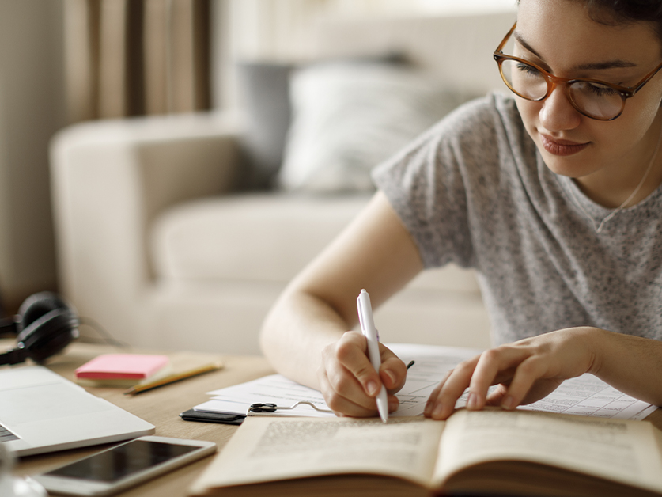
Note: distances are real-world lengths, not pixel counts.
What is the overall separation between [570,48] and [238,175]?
69.8 inches

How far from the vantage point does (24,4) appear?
292cm

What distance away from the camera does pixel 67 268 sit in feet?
7.36

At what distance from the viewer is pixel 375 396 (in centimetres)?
65

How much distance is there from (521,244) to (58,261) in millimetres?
2523

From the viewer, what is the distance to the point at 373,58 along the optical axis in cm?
229

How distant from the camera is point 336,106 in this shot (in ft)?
6.92

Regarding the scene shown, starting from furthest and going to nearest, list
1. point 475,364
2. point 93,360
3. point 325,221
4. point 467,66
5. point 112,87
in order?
1. point 112,87
2. point 467,66
3. point 325,221
4. point 93,360
5. point 475,364

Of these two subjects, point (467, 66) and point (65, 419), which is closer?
point (65, 419)

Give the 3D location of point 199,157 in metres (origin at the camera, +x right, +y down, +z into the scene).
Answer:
(-0.39, -0.27, 2.27)

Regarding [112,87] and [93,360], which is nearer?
[93,360]

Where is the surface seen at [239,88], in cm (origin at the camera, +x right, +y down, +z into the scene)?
(-29, -50, 242)

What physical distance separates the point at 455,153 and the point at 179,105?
229cm

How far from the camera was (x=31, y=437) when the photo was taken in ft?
2.12

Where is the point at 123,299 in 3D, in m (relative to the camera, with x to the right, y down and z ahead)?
(-0.57, 0.14, 2.12)

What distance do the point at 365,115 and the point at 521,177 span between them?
110 centimetres

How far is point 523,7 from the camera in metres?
0.82

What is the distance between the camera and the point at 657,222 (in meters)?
0.91

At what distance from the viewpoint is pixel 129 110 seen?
300cm

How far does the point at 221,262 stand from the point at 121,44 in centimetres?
132

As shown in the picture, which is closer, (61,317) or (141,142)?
(61,317)

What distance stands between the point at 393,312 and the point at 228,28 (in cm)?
189

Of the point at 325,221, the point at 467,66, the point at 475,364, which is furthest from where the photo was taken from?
the point at 467,66
